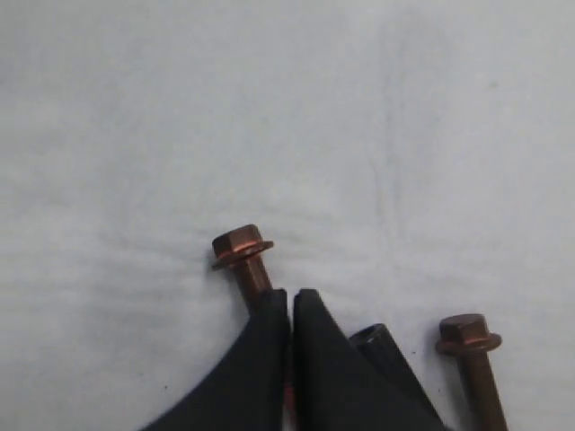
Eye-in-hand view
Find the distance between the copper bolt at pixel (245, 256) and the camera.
around 5.1 inches
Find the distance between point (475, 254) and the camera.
around 6.2 inches
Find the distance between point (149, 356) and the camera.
around 5.2 inches
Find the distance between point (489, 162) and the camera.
around 6.6 inches
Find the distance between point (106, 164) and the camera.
around 5.6 inches
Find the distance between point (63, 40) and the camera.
around 5.9 inches
